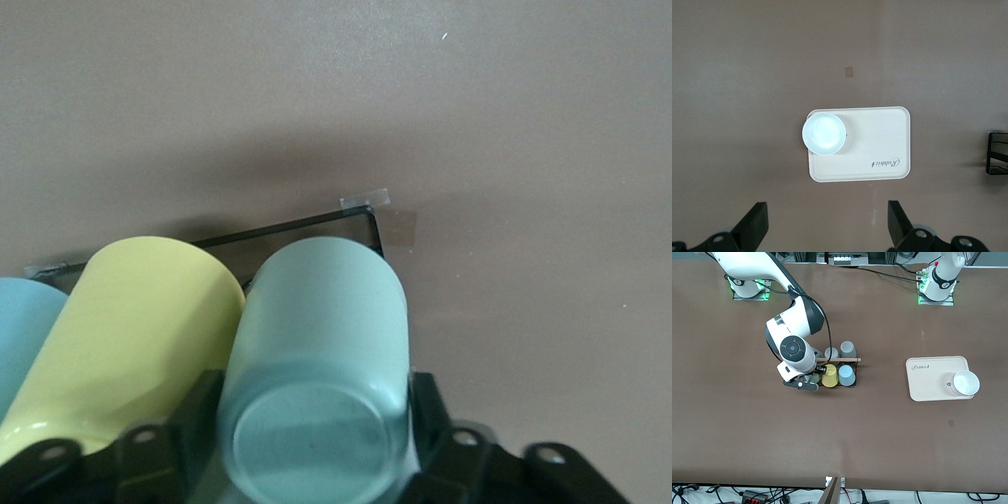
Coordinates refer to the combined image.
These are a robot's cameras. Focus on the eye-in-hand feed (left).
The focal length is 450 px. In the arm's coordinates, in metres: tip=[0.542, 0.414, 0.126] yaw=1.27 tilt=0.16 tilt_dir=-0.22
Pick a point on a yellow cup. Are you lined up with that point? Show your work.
Yellow cup: at (131, 333)
Going straight down, the gripper lands at: (321, 392)
Gap right in the picture ≈ -0.064 m
Gap up in the picture ≈ 0.028 m
Picture right, in the arm's axes = (cos(yaw), sin(yaw)) = (cos(1.27), sin(1.27)) = (0.296, 0.955)
Picture up, in the arm's axes = (-sin(yaw), cos(yaw)) = (-0.955, 0.296)
Move = gap right * picture right + gap up * picture up = -0.064 * (0.296, 0.955) + 0.028 * (-0.955, 0.296) = (-0.046, -0.053) m
Target = tip + move = (0.542, 0.414) + (-0.046, -0.053) = (0.496, 0.361) m
Distance to move = sqrt((-0.046)^2 + (-0.053)^2) = 0.070 m
Lined up (within 0.02 m)? 0.070 >= 0.02, so no
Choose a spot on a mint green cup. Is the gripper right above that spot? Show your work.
Mint green cup: at (314, 345)
Going straight down, the gripper lands at: (321, 392)
Gap right in the picture ≈ 0.000 m
Gap up in the picture ≈ 0.034 m
Picture right, in the arm's axes = (cos(yaw), sin(yaw)) = (cos(1.27), sin(1.27)) = (0.296, 0.955)
Picture up, in the arm's axes = (-sin(yaw), cos(yaw)) = (-0.955, 0.296)
Move = gap right * picture right + gap up * picture up = 0.000 * (0.296, 0.955) + 0.034 * (-0.955, 0.296) = (-0.032, 0.010) m
Target = tip + move = (0.542, 0.414) + (-0.032, 0.010) = (0.510, 0.424) m
Distance to move = sqrt((-0.032)^2 + 0.010^2) = 0.034 m
Lined up (within 0.02 m)? 0.034 >= 0.02, so no
